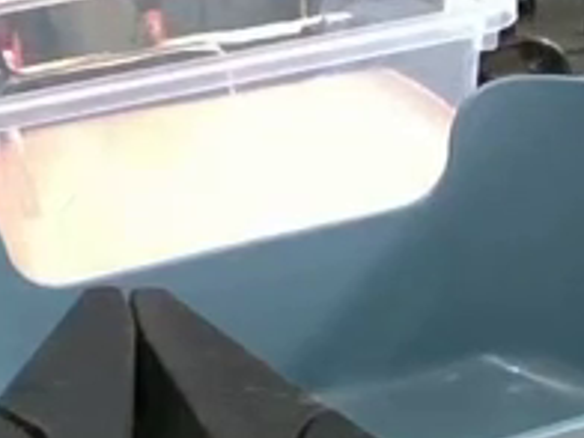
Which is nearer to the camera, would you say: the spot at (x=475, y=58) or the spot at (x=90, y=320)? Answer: The spot at (x=90, y=320)
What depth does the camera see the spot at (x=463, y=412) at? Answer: Around 404 mm
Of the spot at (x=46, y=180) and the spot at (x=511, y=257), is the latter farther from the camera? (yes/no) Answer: Yes
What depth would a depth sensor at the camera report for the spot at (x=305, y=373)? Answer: Around 399 mm
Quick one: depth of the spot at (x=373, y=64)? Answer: Around 370 mm
